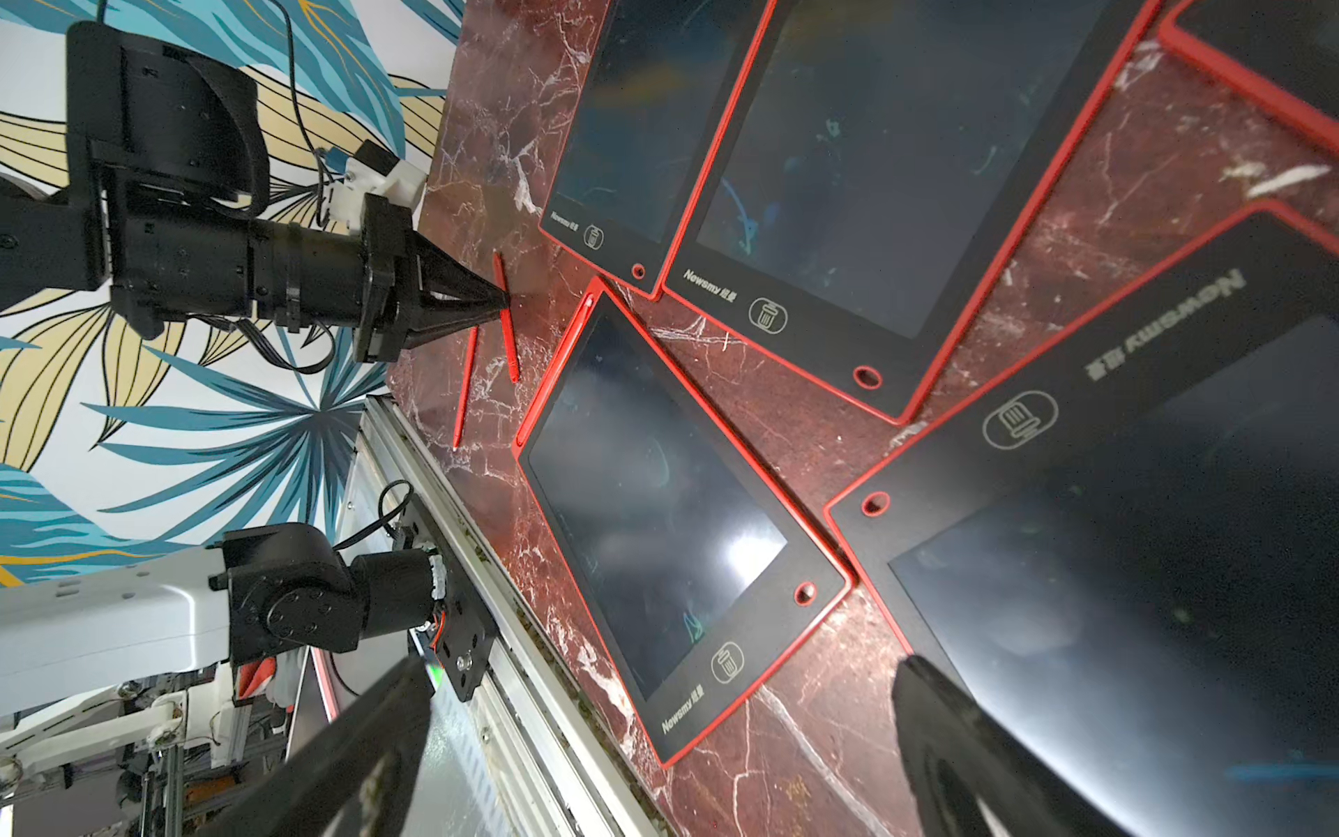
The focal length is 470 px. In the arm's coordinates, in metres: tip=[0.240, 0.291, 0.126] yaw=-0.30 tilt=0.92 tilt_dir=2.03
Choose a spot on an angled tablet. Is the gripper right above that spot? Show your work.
Angled tablet: pixel (708, 577)
Going straight down, the gripper lands at: (863, 592)
Offset right in the picture ≈ -0.072 m
Offset up in the picture ≈ -0.003 m
Picture right, in the arm's axes = (cos(yaw), sin(yaw)) = (cos(-0.30), sin(-0.30)) = (0.955, -0.296)
Picture up, in the arm's axes = (-sin(yaw), cos(yaw)) = (0.296, 0.955)
Move = offset right * picture right + offset up * picture up = -0.072 * (0.955, -0.296) + (-0.003) * (0.296, 0.955) = (-0.070, 0.018) m
New position = tip + move = (0.240, 0.291) + (-0.070, 0.018) = (0.170, 0.309) m
Length of the move = sqrt((-0.070)^2 + 0.018^2) = 0.072 m
Lined up (within 0.02 m)? 0.072 >= 0.02, so no
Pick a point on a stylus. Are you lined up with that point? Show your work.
Stylus: pixel (499, 274)
Going straight down, the gripper lands at: (863, 592)
Offset right in the picture ≈ -0.282 m
Offset up in the picture ≈ 0.201 m
Picture right, in the arm's axes = (cos(yaw), sin(yaw)) = (cos(-0.30), sin(-0.30)) = (0.955, -0.296)
Picture up, in the arm's axes = (-sin(yaw), cos(yaw)) = (0.296, 0.955)
Move = offset right * picture right + offset up * picture up = -0.282 * (0.955, -0.296) + 0.201 * (0.296, 0.955) = (-0.210, 0.275) m
New position = tip + move = (0.240, 0.291) + (-0.210, 0.275) = (0.030, 0.566) m
Length of the move = sqrt((-0.210)^2 + 0.275^2) = 0.346 m
Lined up (within 0.02 m)? 0.346 >= 0.02, so no
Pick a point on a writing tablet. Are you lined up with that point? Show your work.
Writing tablet: pixel (913, 114)
Going straight down, the gripper lands at: (863, 592)
Offset right in the picture ≈ 0.032 m
Offset up in the picture ≈ 0.166 m
Picture right, in the arm's axes = (cos(yaw), sin(yaw)) = (cos(-0.30), sin(-0.30)) = (0.955, -0.296)
Picture up, in the arm's axes = (-sin(yaw), cos(yaw)) = (0.296, 0.955)
Move = offset right * picture right + offset up * picture up = 0.032 * (0.955, -0.296) + 0.166 * (0.296, 0.955) = (0.080, 0.149) m
New position = tip + move = (0.240, 0.291) + (0.080, 0.149) = (0.320, 0.440) m
Length of the move = sqrt(0.080^2 + 0.149^2) = 0.169 m
Lined up (within 0.02 m)? 0.169 >= 0.02, so no
